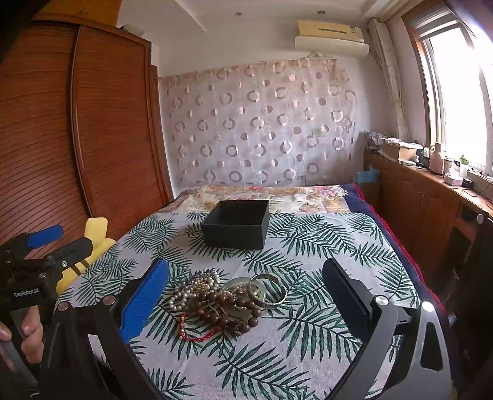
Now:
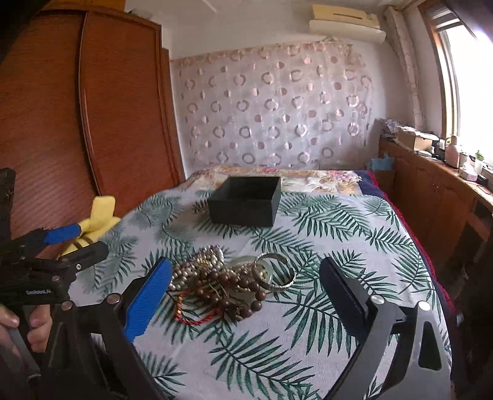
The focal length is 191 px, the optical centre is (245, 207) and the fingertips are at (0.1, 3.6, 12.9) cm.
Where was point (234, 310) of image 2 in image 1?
[233, 327]
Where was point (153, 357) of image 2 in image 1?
[161, 373]
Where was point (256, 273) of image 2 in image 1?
[251, 292]
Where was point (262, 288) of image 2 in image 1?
[257, 305]
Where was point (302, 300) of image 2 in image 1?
[294, 315]
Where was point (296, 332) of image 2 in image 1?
[290, 343]
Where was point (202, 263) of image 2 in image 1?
[200, 285]
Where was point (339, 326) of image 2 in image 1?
[329, 335]
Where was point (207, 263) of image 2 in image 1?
[204, 285]
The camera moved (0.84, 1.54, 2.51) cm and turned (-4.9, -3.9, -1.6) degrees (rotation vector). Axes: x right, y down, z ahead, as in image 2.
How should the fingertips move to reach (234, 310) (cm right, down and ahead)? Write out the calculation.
Same point in image 1: (233, 327)
Lens distortion: too large to triangulate
Depth ~ 19.7 cm
Right of the camera ~ -1.3 cm
Down from the camera ~ 12.0 cm
Offset = (right, down, depth) - fingertips = (-1.3, 12.0, 19.7) - (0.1, 3.6, 12.9) = (-1.4, 8.4, 6.8) cm
Between the fingers? no
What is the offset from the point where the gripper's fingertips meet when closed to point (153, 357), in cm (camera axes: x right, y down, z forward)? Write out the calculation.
Same point in image 1: (161, 373)
Lens distortion: too large to triangulate
Depth ~ 14.4 cm
Right of the camera ~ -10.4 cm
Down from the camera ~ 17.0 cm
Offset = (right, down, depth) - fingertips = (-10.4, 17.0, 14.4) - (0.1, 3.6, 12.9) = (-10.5, 13.4, 1.5) cm
Between the fingers? no
